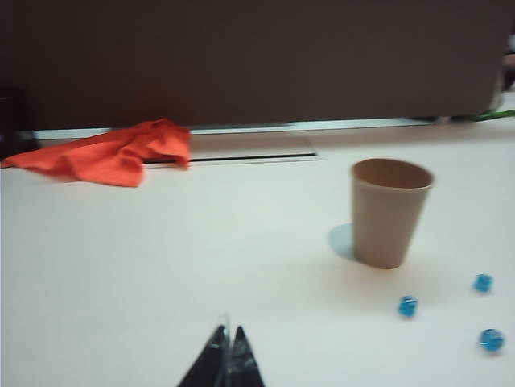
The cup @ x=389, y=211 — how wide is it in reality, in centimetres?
6.3cm
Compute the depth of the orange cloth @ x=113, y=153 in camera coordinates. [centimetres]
57.8cm
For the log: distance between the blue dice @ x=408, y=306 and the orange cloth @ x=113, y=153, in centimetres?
47.8cm
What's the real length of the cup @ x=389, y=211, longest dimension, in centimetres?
10.9cm
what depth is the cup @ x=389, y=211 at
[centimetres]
32.3cm
